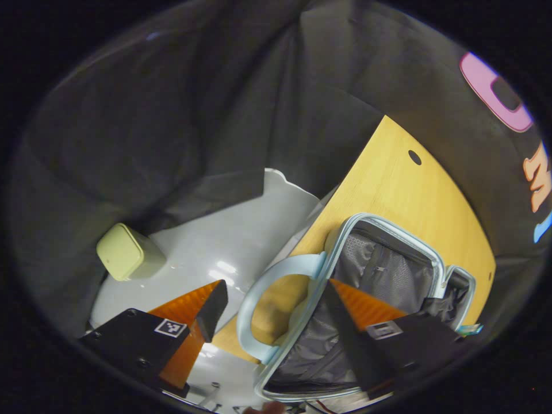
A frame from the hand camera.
Depth check: which is nearer the camera, the pale green box at <127, 259> or the light grey floor at <222, 241>?
Answer:
pale green box
Depth to the light-blue suitcase at <348, 276>, please. Report lengths in m. Just the number.
Answer:
0.217
Range to the wooden table at <400, 189> (m)? Just the number.
Answer:
0.354
Work out how far the spot at <137, 211> is from the camera's viewpoint. Report lengths in m. Just the number.
Answer:
0.505
Estimate how far the light-blue suitcase at <348, 276> lies from the pale green box at <127, 259> in the physical scene. Report lengths in m. Just the number.
Answer:
0.723
What is the distance between the camera and the spot at <219, 88> (m)? Just the number.
Answer:
0.387
